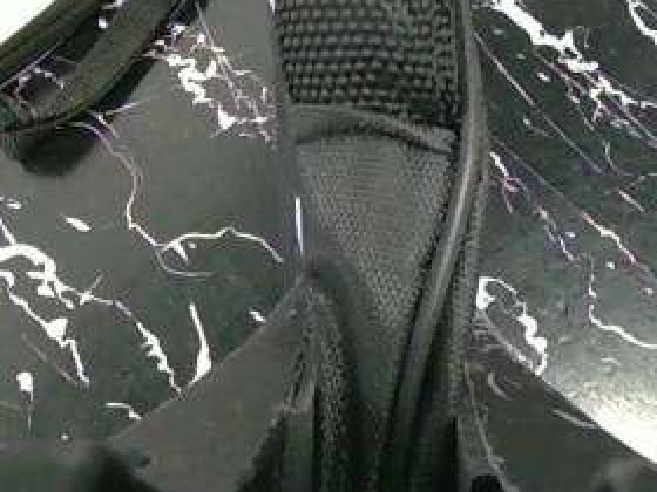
<question>Taking 170 millimetres as the threshold, is the spot at (186, 80) beyond it from the camera?</question>
<answer>Yes.</answer>
<question>How far does the spot at (153, 111) lie from the point of view of this shot? (Unit: millimetres)</question>
<answer>358</answer>
<question>i need the depth for the spot at (191, 33)
(Unit: millimetres)</question>
<answer>365</answer>
<question>With the spot at (446, 336) as zero, what's the depth of the spot at (552, 329)? (Unit: millimetres)</question>
<answer>190</answer>
<question>Depth of the spot at (87, 371) from the viewer? (Unit: millimetres)</question>
<answer>334</answer>
<question>The spot at (571, 22) — depth? (Unit: millimetres)</question>
<answer>334</answer>
<question>How far is the spot at (571, 22) from the spot at (191, 33)? (Unit: millimetres)</question>
<answer>149</answer>
